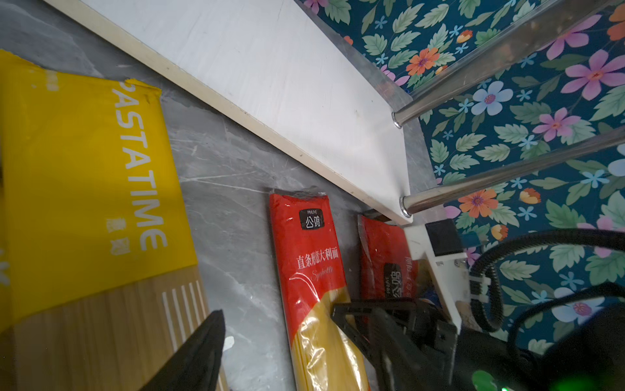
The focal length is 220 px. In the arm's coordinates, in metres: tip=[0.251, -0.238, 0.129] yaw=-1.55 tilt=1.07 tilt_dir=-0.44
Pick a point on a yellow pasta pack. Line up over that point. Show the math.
Yellow pasta pack: at (96, 224)
Spot straight below the gripper: (224, 318)
Offset right in the image ≈ -0.081 m
Offset up in the image ≈ 0.047 m
Image right, in the arm's axes = (cos(yaw), sin(yaw)) = (cos(-1.55), sin(-1.55)) = (0.021, -1.000)
Image up, in the arm's axes = (-sin(yaw), cos(yaw)) = (1.000, 0.021)
Move = offset right × image right + offset up × image up = -0.081 × (0.021, -1.000) + 0.047 × (1.000, 0.021) = (0.045, 0.082) m
Goal = tip + move = (0.251, -0.238) + (0.045, 0.082) = (0.296, -0.156) m
Distance to move = √(0.045² + 0.082²) = 0.094 m
Lined up before moving (within 0.02 m)? 0.094 ≥ 0.02, so no
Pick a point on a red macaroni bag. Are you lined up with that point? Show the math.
Red macaroni bag: at (328, 363)
Spot straight below the gripper: (224, 318)
Offset right in the image ≈ 0.112 m
Offset up in the image ≈ -0.039 m
Image right, in the arm's axes = (cos(yaw), sin(yaw)) = (cos(-1.55), sin(-1.55)) = (0.021, -1.000)
Image up, in the arm's axes = (-sin(yaw), cos(yaw)) = (1.000, 0.021)
Move = offset right × image right + offset up × image up = 0.112 × (0.021, -1.000) + (-0.039) × (1.000, 0.021) = (-0.037, -0.113) m
Goal = tip + move = (0.251, -0.238) + (-0.037, -0.113) = (0.214, -0.351) m
Distance to move = √((-0.037)² + (-0.113)²) = 0.119 m
Lined up (within 0.02 m)? 0.119 ≥ 0.02, so no
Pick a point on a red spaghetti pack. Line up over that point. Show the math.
Red spaghetti pack: at (389, 269)
Spot straight below the gripper: (224, 318)
Offset right in the image ≈ 0.207 m
Offset up in the image ≈ 0.046 m
Image right, in the arm's axes = (cos(yaw), sin(yaw)) = (cos(-1.55), sin(-1.55)) = (0.021, -1.000)
Image up, in the arm's axes = (-sin(yaw), cos(yaw)) = (1.000, 0.021)
Move = offset right × image right + offset up × image up = 0.207 × (0.021, -1.000) + 0.046 × (1.000, 0.021) = (0.050, -0.206) m
Goal = tip + move = (0.251, -0.238) + (0.050, -0.206) = (0.301, -0.444) m
Distance to move = √(0.050² + (-0.206)²) = 0.212 m
Lined up before moving (within 0.02 m)? 0.212 ≥ 0.02, so no
